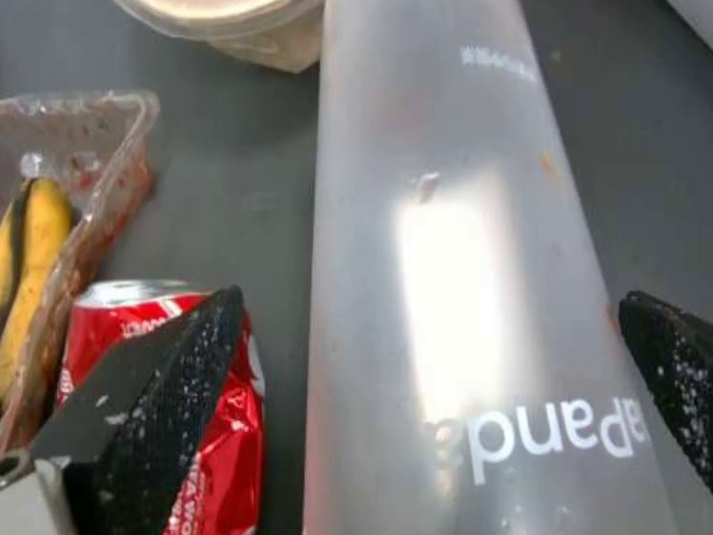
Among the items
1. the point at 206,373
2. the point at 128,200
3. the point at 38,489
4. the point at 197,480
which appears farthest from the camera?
the point at 128,200

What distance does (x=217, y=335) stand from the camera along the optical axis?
111 mm

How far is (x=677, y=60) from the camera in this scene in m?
0.19

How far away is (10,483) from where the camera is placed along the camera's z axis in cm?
6.7

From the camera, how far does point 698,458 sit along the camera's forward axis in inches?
3.53

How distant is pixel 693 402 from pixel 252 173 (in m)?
0.19

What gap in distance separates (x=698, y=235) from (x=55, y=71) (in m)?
0.34

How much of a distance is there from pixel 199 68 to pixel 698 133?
0.24 meters

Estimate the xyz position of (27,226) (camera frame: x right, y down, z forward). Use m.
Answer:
(-0.138, -0.013, 0.203)

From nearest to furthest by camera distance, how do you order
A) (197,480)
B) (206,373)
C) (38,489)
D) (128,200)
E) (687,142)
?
(38,489)
(206,373)
(197,480)
(687,142)
(128,200)

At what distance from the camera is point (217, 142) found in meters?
0.24

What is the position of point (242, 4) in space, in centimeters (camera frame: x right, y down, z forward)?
(-3.9, -6.8, 16.3)

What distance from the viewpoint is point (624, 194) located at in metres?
0.17

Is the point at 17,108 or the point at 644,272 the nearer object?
the point at 644,272

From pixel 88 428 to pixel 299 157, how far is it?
0.16 m

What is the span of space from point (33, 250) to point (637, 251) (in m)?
0.24

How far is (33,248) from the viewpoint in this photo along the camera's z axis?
0.20m

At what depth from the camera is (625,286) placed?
160mm

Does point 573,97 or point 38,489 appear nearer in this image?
point 38,489

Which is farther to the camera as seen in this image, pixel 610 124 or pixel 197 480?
pixel 610 124

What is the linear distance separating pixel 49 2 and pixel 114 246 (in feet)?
0.63

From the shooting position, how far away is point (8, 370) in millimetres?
184

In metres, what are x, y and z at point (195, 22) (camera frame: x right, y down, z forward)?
(-0.056, -0.065, 0.167)
